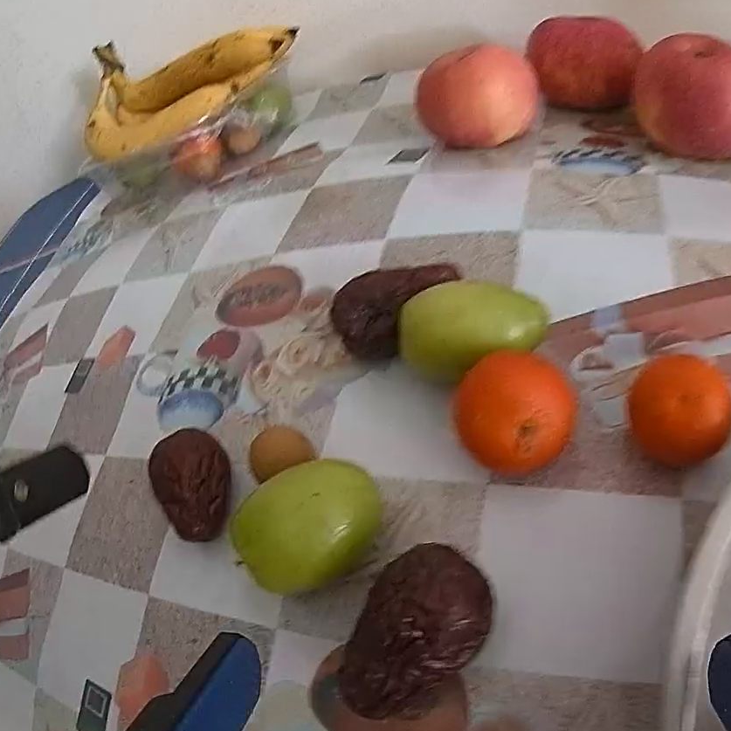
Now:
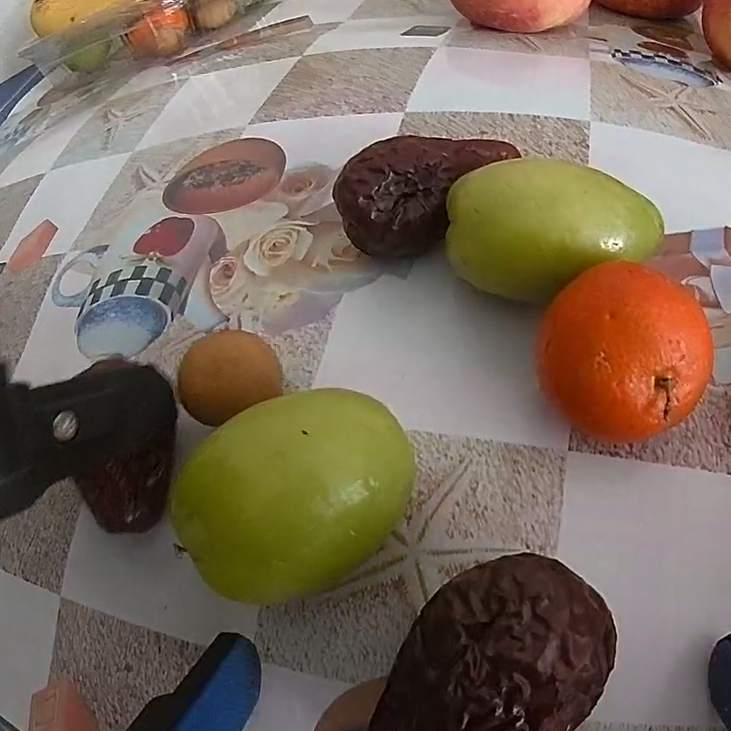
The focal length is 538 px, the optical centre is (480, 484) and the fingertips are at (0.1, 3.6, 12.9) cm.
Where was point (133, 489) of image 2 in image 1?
[200, 510]
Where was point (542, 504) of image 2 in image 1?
[469, 520]
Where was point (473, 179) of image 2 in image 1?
[411, 303]
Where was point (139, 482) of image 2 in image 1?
[204, 507]
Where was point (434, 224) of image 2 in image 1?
[395, 334]
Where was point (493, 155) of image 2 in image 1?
[434, 278]
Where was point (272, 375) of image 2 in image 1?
[297, 445]
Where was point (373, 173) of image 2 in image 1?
[351, 303]
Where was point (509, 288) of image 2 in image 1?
[440, 376]
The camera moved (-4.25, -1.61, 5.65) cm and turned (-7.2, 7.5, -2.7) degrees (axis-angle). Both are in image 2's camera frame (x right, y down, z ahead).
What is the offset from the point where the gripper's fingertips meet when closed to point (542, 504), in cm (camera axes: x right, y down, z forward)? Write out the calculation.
Match in image 1: (469, 520)
Lens distortion: small
Corrected for the turn = (469, 520) rotated by (7.2, -7.5, 2.7) degrees = (398, 450)
Shift in x = 398 - 542 = -144 px
Pixels from centre = 398 - 480 = -82 px
Depth = (focal length × move right - pixels from centre × move ahead) / shift = (538 × (-4.25) - (-82) × 5.65) / (-144) = (-2286.5 - (-463.3)) / (-144) = -1823.2 / (-144) = 12.7 cm
Right of the camera = (x - centre x) × depth / focal length = (542 - 480) × 12.7 / 538 = 1.5 cm
Down from the camera = (y - centre y) × depth / focal length = (504 - 484) × 12.7 / 538 = 0.5 cm
Offset = (right, down, depth) - fingertips = (1.5, 0.5, 12.7) - (0.1, 3.6, 12.9) = (1.4, -3.1, -0.2) cm
Would closing now pinch that exact spot? no
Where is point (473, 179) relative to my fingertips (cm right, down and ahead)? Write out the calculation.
Match in image 1: (411, 303)
Lens distortion: large, but it has little effect on this depth
Corrected for the turn = (411, 303) rotated by (7.2, -7.5, 2.7) degrees = (343, 213)
Shift in x = 343 - 473 = -130 px
Pixels from centre = 343 - 480 = -137 px
Depth = (focal length × move right - pixels from centre × move ahead) / shift = (538 × (-4.25) - (-137) × 5.65) / (-130) = (-2286.5 - (-774.05)) / (-130) = -1512.45 / (-130) = 11.6 cm
Right of the camera ≈ -0.2 cm
Down from the camera ≈ -7.4 cm
Offset = (right, down, depth) - fingertips = (-0.2, -7.4, 11.6) - (0.1, 3.6, 12.9) = (-0.3, -11.0, -1.3) cm
Would closing now pinch that exact spot? no
